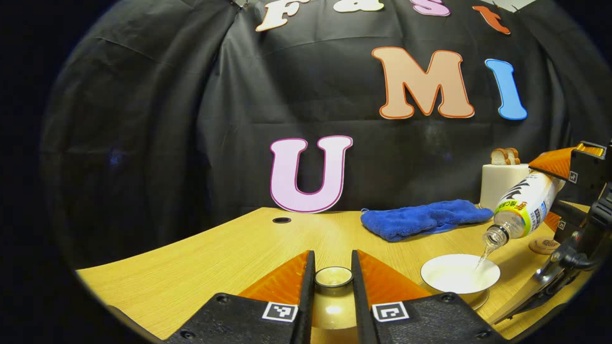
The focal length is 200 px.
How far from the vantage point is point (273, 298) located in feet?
0.28

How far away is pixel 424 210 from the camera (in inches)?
14.57

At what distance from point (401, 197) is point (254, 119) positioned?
23.07 inches

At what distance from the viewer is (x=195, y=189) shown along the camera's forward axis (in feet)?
2.00

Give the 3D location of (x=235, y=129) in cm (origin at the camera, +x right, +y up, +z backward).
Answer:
(-25.2, 16.6, -66.3)

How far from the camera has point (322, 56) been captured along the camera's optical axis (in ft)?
2.06

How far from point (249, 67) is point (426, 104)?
26.60 inches

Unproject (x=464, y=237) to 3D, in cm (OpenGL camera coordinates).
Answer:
(29.5, -14.9, -27.7)

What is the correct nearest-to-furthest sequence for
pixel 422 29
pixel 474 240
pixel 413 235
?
pixel 474 240 → pixel 413 235 → pixel 422 29

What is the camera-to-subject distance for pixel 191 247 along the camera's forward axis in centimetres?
30.3

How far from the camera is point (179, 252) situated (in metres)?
0.27

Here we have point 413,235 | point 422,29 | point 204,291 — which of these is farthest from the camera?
point 422,29

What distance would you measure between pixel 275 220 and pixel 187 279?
343 mm

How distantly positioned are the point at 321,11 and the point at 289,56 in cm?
32.1

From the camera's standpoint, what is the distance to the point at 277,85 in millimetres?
682

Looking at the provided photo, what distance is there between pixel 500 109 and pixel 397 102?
0.39m

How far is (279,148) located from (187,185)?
1.139 feet

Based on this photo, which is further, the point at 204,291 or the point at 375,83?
the point at 375,83

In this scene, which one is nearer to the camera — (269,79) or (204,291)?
(204,291)

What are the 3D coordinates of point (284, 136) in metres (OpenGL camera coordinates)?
(-0.075, 0.139, -0.682)

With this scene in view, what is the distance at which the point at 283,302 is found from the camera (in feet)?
0.26

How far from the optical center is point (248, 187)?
0.67 m

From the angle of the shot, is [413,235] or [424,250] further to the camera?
[413,235]
